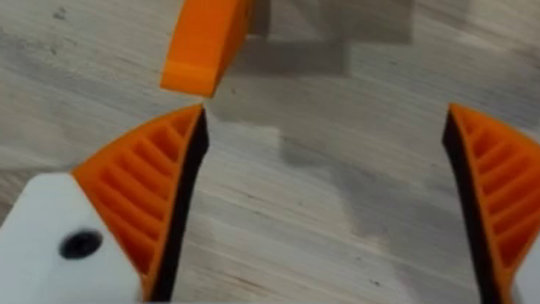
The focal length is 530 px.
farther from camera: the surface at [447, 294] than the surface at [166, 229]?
Yes.

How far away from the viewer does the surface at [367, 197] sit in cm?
The depth is 31.6 cm.

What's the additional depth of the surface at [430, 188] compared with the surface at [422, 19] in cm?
My estimate is 4.6 cm.

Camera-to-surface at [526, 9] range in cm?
Maybe 25.4 cm.

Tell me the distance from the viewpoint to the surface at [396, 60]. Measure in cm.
The depth is 27.5 cm.

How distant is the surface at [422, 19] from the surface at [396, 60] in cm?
It's about 2.5 cm.

